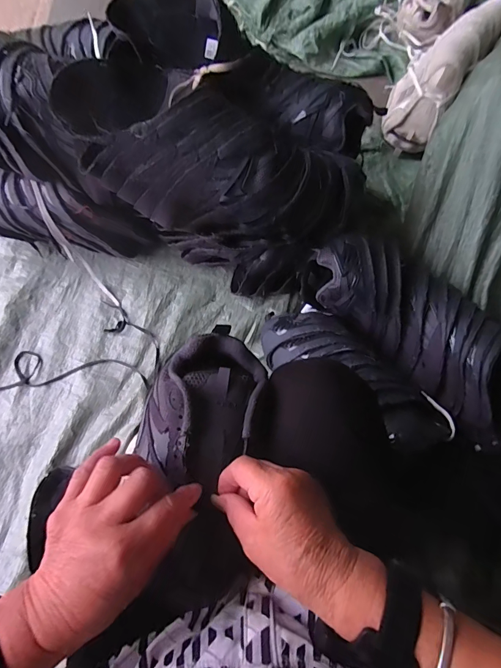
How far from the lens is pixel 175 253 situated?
85.9 centimetres

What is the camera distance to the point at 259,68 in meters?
0.61

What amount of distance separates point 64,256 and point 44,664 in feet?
2.54

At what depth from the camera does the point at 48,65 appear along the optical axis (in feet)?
1.86

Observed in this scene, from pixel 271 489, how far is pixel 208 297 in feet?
1.98

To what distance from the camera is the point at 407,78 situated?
2.946 ft

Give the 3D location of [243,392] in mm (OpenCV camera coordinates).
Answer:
(-7, 54, 354)

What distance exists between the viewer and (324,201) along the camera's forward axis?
58.4 centimetres

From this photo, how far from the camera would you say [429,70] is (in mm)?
847

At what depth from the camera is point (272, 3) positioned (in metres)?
1.12

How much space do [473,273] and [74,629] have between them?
822mm

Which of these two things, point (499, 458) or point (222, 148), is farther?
point (499, 458)

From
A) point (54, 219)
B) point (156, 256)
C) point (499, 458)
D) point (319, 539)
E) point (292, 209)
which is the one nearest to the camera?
point (319, 539)

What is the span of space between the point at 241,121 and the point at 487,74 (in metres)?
0.54

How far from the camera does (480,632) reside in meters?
0.24

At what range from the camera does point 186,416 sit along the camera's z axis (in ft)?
1.07

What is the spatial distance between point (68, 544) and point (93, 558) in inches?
0.92

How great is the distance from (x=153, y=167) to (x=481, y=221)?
62.2cm

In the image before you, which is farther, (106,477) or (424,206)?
(424,206)

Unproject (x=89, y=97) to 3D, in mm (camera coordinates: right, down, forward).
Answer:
(-246, -360, 567)

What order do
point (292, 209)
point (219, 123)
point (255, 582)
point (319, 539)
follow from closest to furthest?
point (319, 539)
point (255, 582)
point (219, 123)
point (292, 209)

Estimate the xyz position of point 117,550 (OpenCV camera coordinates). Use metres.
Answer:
(-0.087, 0.141, 0.249)

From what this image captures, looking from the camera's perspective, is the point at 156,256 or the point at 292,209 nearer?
the point at 292,209
